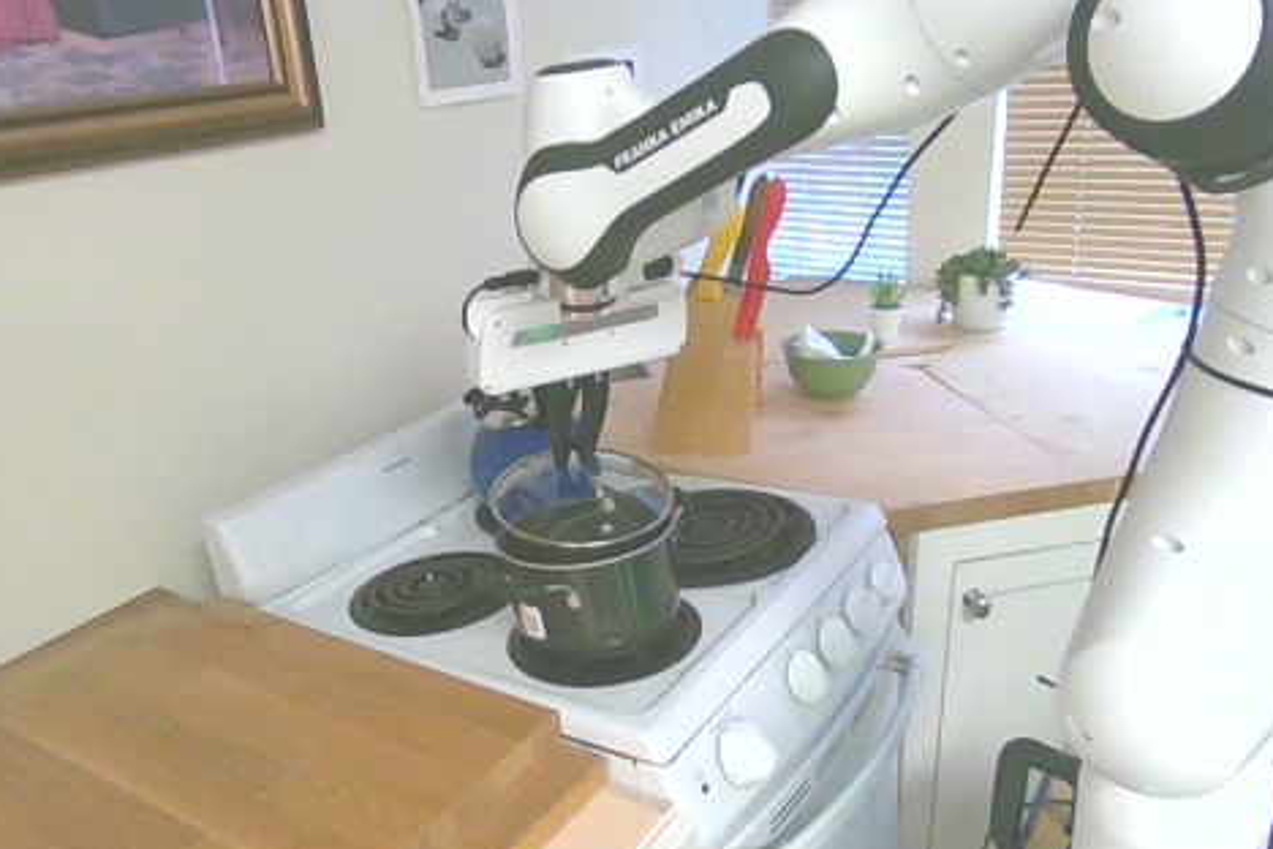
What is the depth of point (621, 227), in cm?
70.9
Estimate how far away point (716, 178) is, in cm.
66.3
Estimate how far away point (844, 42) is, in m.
0.608
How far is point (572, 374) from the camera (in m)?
0.936
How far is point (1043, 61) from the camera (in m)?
0.589
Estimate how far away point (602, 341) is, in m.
0.934
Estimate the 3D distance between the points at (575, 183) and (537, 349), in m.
0.214
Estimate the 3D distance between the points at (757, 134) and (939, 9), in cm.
11.6
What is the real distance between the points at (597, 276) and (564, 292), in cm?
13.7
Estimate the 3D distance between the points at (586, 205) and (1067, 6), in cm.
29.9
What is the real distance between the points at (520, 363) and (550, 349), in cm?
2.9
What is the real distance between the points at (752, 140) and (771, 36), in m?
0.057
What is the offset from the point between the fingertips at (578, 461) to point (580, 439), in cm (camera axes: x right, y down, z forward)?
0.3, -1.9, -2.4
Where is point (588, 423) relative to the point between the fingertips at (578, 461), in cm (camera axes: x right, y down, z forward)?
1.0, -3.3, -2.9
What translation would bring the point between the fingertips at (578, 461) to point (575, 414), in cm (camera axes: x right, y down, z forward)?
-0.2, -4.0, -4.0
